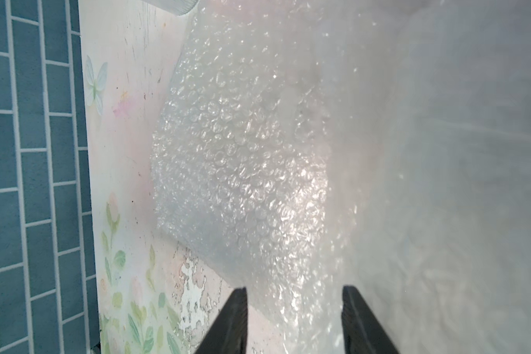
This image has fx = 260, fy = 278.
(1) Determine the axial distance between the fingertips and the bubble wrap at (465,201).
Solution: 4.5 cm.
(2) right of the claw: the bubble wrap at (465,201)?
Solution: Yes.
